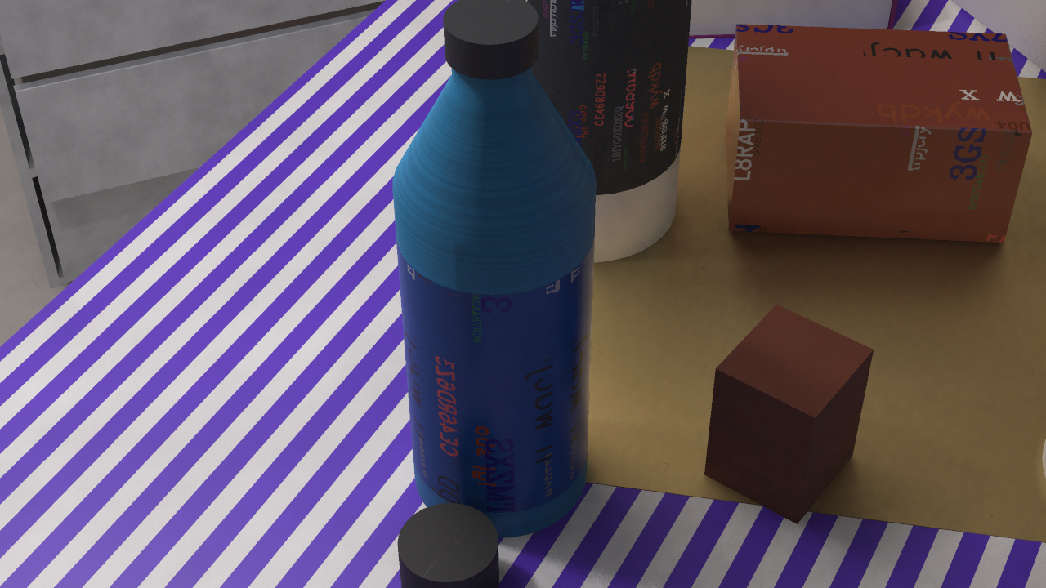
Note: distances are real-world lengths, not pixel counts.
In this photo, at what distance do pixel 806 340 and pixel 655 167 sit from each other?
13.7 centimetres

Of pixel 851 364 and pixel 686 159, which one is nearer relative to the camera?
pixel 851 364

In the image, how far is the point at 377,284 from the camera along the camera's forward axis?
730 mm

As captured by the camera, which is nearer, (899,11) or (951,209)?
(951,209)

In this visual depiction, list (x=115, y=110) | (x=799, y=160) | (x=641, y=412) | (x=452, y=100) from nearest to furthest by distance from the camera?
(x=452, y=100), (x=641, y=412), (x=799, y=160), (x=115, y=110)

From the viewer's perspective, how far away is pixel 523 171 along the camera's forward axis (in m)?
0.515

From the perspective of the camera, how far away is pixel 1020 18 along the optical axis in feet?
2.811

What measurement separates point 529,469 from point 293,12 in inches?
43.09

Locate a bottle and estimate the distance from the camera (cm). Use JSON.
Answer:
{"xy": [497, 280], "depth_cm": 52.9}

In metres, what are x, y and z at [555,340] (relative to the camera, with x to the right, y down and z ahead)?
(0.011, 0.016, 0.557)

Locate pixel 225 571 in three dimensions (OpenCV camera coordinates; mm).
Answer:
(-113, 106, 609)

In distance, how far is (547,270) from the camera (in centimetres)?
53.3

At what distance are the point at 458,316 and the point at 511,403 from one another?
0.045 metres

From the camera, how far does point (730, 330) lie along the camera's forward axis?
0.706 metres

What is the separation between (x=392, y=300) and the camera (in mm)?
722

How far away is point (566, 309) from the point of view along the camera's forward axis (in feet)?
1.812

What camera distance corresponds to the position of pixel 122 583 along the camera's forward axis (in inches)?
23.81

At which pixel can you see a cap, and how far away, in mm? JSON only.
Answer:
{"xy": [449, 549], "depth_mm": 584}

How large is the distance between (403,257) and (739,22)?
0.389 m
